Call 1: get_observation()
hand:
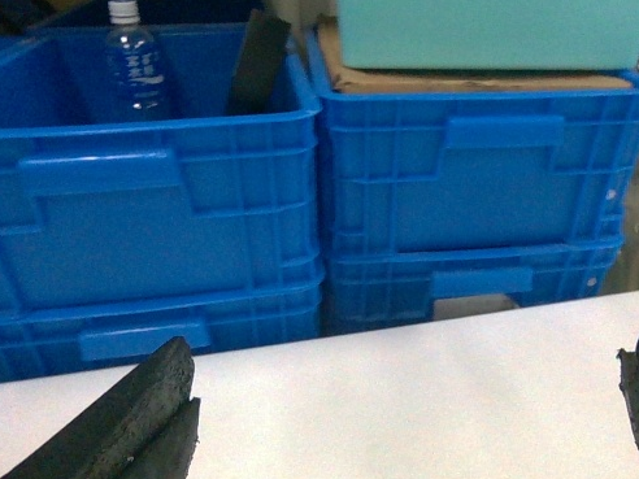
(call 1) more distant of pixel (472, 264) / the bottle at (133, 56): The bottle at (133, 56).
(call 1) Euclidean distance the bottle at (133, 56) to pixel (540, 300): 554 millimetres.
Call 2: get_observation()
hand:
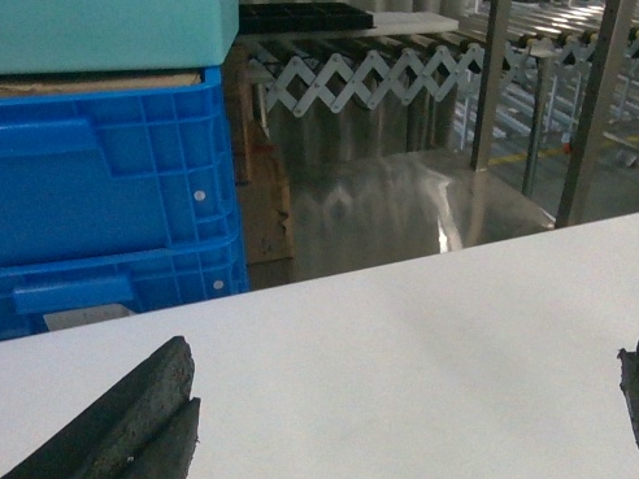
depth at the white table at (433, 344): 477 millimetres.
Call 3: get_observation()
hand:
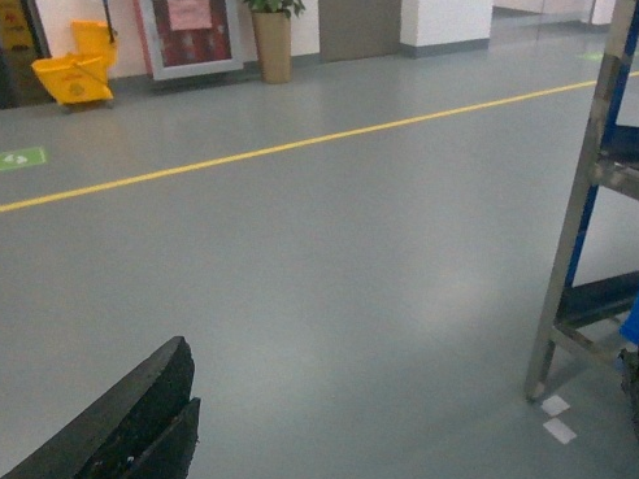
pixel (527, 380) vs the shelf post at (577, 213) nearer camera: The shelf post at (577, 213).
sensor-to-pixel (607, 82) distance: 894 millimetres.
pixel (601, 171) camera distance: 953 millimetres.
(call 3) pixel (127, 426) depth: 79 millimetres.
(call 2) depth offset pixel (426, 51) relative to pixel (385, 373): 984 millimetres.
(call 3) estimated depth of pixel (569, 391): 1355 millimetres.
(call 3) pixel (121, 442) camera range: 77 millimetres.
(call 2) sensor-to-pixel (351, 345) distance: 482 millimetres.
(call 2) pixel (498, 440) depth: 382 millimetres.
